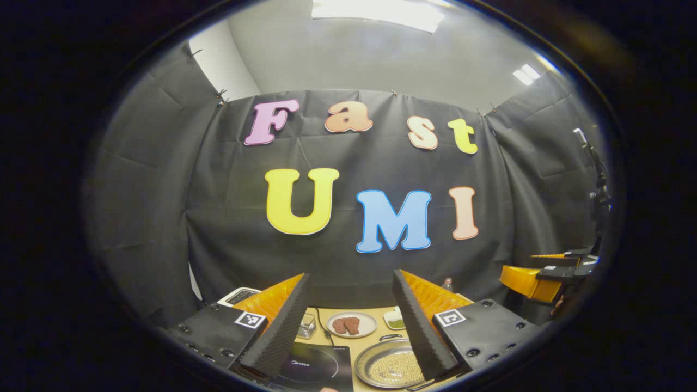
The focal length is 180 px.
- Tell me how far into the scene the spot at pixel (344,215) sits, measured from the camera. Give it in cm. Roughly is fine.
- 80 cm
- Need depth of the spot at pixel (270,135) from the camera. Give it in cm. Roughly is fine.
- 83 cm
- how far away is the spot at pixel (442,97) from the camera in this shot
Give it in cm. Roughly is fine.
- 190 cm
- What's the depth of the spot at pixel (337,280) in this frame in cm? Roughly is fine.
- 77 cm
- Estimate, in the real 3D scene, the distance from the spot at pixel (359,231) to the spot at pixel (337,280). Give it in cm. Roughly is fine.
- 31 cm
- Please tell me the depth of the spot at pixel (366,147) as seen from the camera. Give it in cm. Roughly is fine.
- 85 cm
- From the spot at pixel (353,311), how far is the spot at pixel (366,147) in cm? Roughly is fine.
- 97 cm
